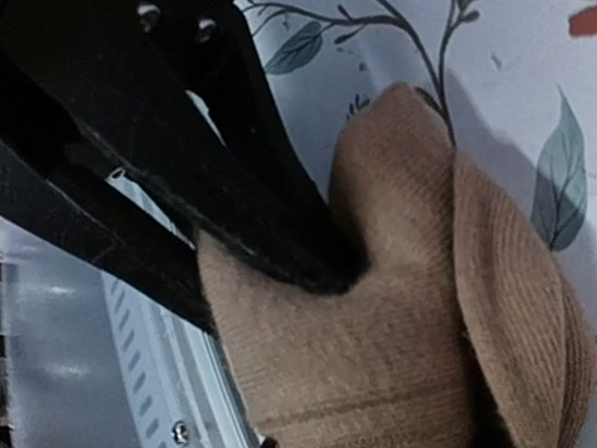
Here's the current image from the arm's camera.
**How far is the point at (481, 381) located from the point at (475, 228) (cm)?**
They're about 2.5 cm apart.

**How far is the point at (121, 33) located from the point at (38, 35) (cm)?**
They're about 1.6 cm apart.

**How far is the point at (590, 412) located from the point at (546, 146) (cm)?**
They're about 5.2 cm apart.

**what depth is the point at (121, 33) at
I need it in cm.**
That's 7.4 cm.

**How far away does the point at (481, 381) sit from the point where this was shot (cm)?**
The point at (481, 381) sits about 7.6 cm away.

